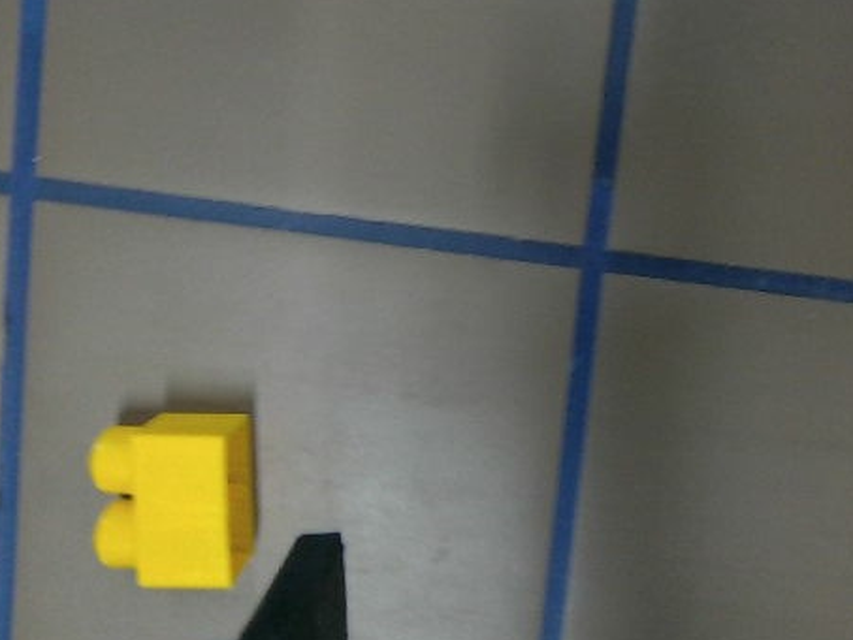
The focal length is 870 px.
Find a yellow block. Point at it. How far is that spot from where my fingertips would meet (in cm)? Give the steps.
Where the fingertips would meet: at (616, 546), depth ≈ 16.0 cm
Yellow block: at (181, 529), depth ≈ 33.3 cm
Forward = object depth − fingertip depth = 33.3 − 16.0 = 17.3 cm
Right of the fingertips ≈ -15.2 cm
Down from the fingertips ≈ 5.6 cm
Distance = √(forward² + right² + down²) = √(17.3² + (-15.2)² + 5.6²) = 23.7 cm
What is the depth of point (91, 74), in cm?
33.7
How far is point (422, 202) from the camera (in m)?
0.34
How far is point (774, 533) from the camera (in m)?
0.36
